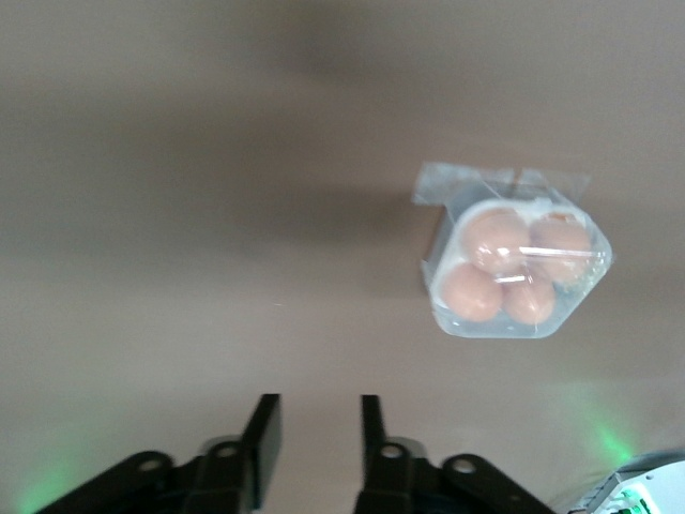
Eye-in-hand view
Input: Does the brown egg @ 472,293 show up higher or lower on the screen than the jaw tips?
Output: higher
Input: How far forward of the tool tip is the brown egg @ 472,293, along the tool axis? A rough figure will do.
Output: about 0.13 metres
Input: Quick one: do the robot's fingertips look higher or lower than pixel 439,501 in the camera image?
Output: higher
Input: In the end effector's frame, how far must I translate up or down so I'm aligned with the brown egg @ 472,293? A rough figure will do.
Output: 0.03 metres up
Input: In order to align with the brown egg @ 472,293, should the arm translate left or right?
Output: right
